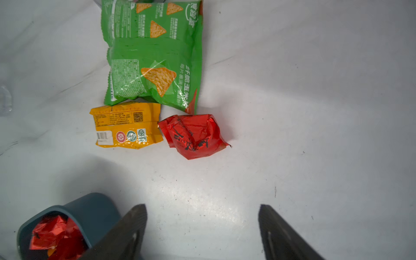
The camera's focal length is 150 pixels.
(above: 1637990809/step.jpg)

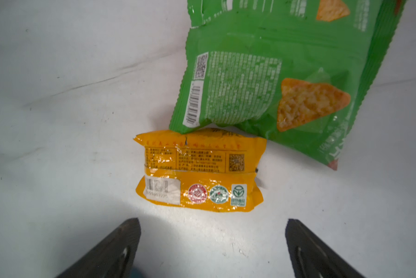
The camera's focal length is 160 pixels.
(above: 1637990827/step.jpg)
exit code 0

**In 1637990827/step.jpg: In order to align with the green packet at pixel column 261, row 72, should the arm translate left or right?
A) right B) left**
A

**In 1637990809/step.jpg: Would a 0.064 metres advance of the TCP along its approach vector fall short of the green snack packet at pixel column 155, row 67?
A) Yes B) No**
A

